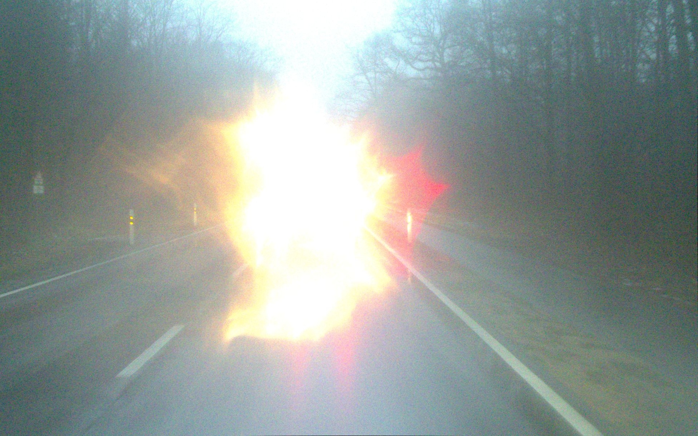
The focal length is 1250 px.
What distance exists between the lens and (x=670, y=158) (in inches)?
1417

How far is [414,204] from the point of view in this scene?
37.7 metres

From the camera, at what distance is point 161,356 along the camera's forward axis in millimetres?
11737

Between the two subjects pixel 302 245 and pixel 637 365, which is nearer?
pixel 637 365

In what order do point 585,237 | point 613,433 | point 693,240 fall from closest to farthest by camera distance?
point 613,433
point 693,240
point 585,237

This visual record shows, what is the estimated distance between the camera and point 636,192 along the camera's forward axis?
35160mm

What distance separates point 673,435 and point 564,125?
48577 millimetres

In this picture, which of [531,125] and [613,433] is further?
[531,125]

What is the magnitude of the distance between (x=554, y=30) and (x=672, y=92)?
961 cm

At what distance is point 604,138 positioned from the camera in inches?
1404

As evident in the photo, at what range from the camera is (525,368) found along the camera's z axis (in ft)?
36.4

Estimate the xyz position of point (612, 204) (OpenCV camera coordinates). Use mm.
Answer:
(7611, -265, 35672)

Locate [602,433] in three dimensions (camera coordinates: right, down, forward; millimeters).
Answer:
(1631, 1393, 7926)

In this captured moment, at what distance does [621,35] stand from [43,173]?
35341mm

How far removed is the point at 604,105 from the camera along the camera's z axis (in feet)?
116

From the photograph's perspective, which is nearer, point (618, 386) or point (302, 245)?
point (618, 386)

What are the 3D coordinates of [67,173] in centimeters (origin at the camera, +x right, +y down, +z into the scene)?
(-1365, -195, 6099)

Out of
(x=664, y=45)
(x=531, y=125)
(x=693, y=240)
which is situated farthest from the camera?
(x=531, y=125)

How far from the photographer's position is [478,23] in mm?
42508

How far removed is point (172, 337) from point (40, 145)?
51.3 m

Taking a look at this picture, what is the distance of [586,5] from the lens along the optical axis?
143ft

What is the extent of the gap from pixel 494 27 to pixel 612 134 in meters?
7.88

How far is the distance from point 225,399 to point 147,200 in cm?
2905
